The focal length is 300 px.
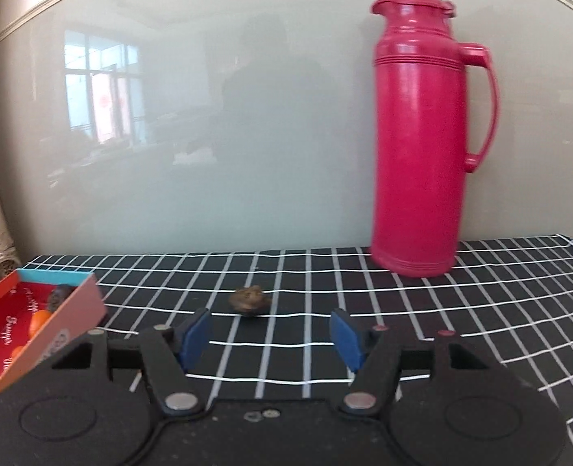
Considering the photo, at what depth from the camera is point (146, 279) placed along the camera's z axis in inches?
16.11

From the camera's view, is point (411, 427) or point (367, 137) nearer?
point (411, 427)

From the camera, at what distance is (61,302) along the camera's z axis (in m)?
0.294

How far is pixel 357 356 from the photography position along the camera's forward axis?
0.091 meters

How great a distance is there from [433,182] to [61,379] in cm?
39.0

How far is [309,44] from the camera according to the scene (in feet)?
1.288

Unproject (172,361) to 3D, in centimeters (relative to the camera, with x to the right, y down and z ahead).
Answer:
(-3.0, 3.4, 7.0)

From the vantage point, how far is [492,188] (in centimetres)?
45.4

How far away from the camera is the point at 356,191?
47.3 centimetres

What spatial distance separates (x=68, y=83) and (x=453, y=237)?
701 millimetres

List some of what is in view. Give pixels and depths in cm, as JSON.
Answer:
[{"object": "black checked tablecloth", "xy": [463, 312], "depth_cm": 30.5}, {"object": "box", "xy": [71, 327], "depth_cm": 25.4}, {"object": "brown fruit", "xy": [250, 300], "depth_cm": 31.9}, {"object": "tall pink thermos jug", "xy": [422, 136], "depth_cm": 32.9}]

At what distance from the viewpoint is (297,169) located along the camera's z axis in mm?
465

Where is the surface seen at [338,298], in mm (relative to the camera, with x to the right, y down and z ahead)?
(62, 78, 354)

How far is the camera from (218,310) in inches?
13.43

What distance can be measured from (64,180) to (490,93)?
2.663ft

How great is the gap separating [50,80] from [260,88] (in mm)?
432

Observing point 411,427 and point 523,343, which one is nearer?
point 411,427

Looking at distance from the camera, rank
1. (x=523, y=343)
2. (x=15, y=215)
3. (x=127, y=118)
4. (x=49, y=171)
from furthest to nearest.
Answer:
(x=15, y=215) > (x=49, y=171) > (x=127, y=118) > (x=523, y=343)
